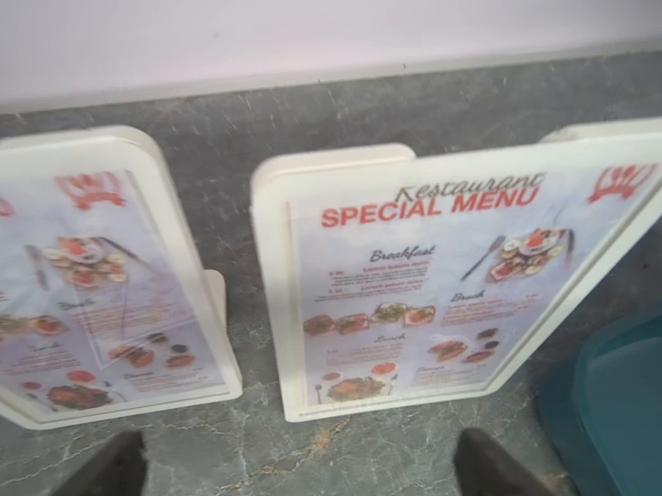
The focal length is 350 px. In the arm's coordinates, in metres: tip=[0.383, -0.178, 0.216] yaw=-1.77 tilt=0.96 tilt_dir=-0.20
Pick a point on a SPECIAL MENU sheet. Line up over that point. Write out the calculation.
SPECIAL MENU sheet: at (435, 267)
Going straight down, the gripper lands at: (288, 452)
Gap right in the picture ≈ 0.066 m
Gap up in the picture ≈ 0.069 m
Picture right, in the arm's axes = (cos(yaw), sin(yaw)) = (cos(-1.77), sin(-1.77)) = (-0.198, -0.980)
Picture up, in the arm's axes = (-sin(yaw), cos(yaw)) = (0.980, -0.198)
Move = gap right × picture right + gap up × picture up = 0.066 × (-0.198, -0.980) + 0.069 × (0.980, -0.198) = (0.055, -0.078) m
Goal = tip + move = (0.383, -0.178) + (0.055, -0.078) = (0.438, -0.256) m
Distance to move = √(0.055² + (-0.078)²) = 0.095 m
Lined up before moving (within 0.02 m)? 0.095 ≥ 0.02, so no
